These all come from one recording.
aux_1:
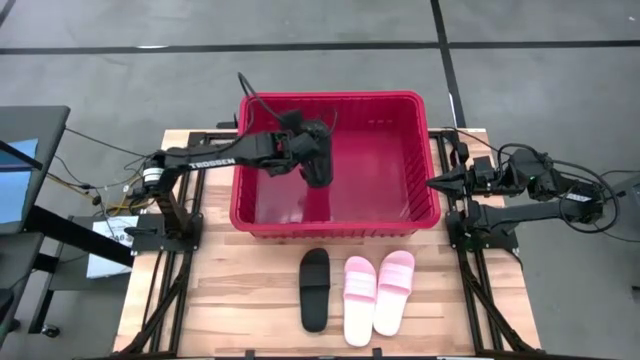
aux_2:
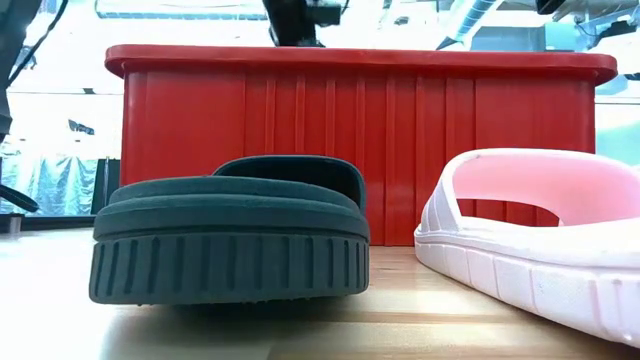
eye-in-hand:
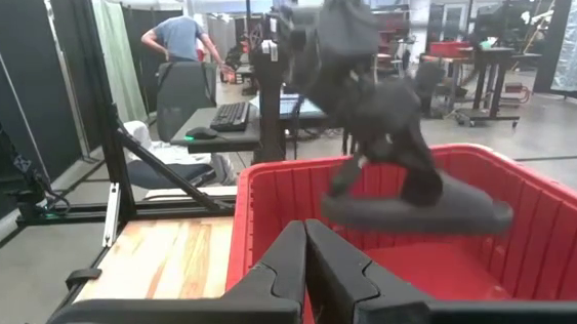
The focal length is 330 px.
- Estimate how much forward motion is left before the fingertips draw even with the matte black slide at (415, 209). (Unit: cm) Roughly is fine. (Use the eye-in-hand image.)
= 26
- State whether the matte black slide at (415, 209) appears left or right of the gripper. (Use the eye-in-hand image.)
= right
